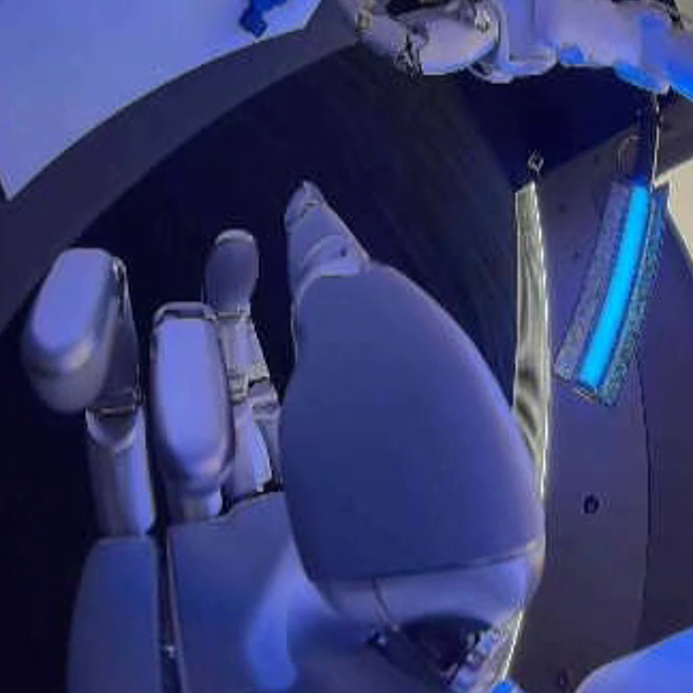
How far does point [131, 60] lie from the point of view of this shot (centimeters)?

~11.5 cm

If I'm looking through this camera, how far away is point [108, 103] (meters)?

~0.123 m

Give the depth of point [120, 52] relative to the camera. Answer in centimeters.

~10.2 cm

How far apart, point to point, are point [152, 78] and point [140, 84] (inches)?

~0.5 in

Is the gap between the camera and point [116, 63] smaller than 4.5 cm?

nope

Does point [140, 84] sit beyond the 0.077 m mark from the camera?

yep

